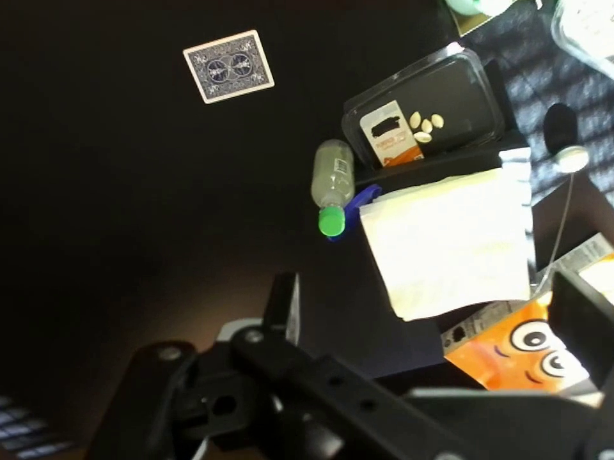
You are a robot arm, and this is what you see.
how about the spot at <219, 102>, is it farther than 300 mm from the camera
Yes.
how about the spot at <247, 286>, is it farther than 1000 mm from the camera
No.
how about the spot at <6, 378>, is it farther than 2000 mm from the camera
No.
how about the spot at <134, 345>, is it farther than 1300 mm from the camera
No.
